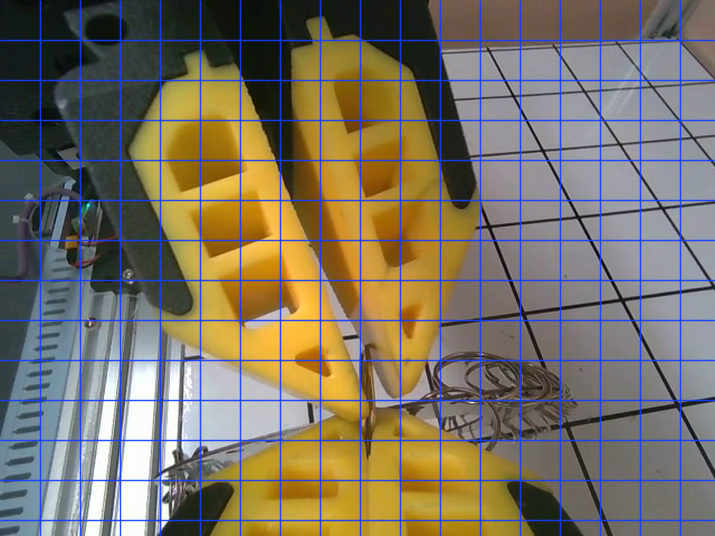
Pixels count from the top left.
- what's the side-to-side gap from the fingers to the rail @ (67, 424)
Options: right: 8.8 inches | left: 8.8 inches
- left: 8.8 inches
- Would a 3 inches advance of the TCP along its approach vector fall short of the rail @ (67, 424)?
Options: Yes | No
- Yes
